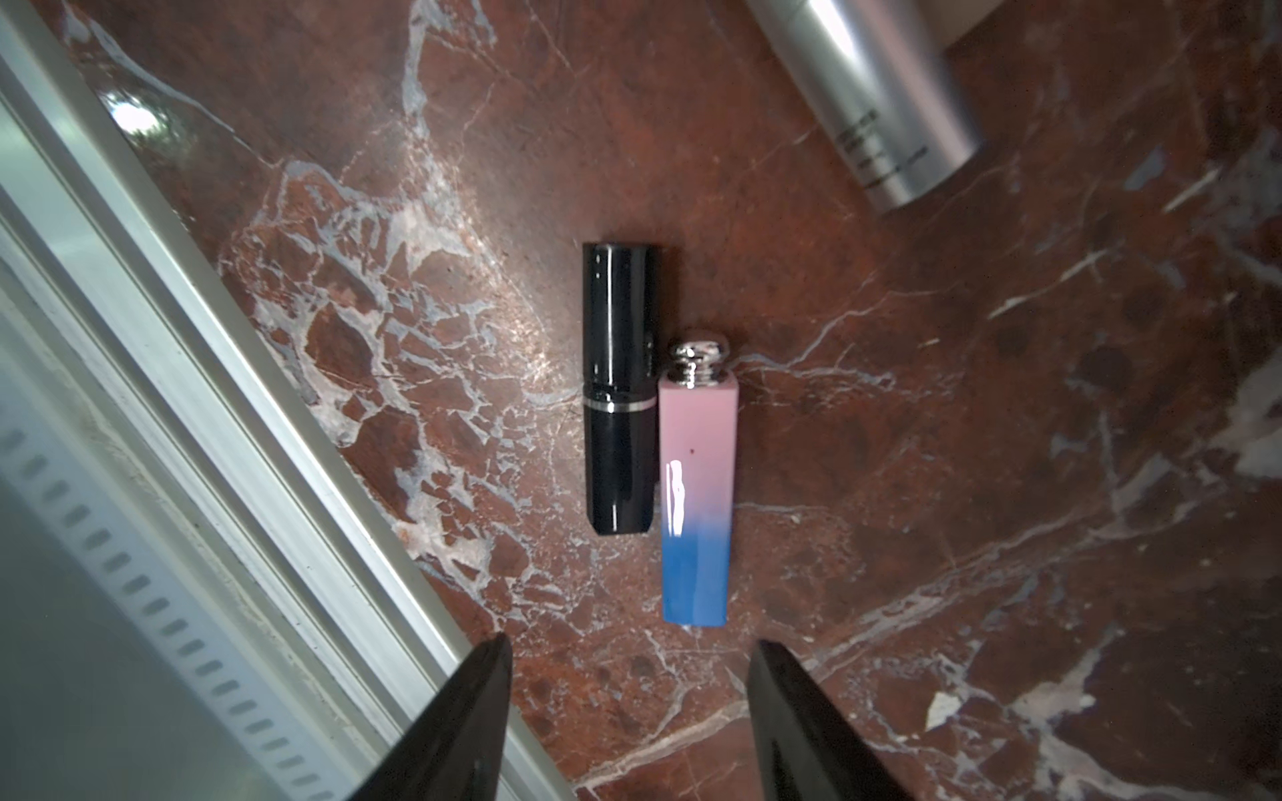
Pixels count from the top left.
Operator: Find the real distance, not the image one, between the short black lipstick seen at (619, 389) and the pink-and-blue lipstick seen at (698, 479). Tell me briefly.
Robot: Straight line: 3.1 centimetres.
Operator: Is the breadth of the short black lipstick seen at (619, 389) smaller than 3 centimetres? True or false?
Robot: true
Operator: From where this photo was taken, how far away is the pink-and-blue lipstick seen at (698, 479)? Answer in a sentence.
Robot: That's 12.0 centimetres.
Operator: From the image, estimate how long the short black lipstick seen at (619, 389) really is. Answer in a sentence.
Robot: I make the short black lipstick seen at (619, 389) about 7.4 centimetres.
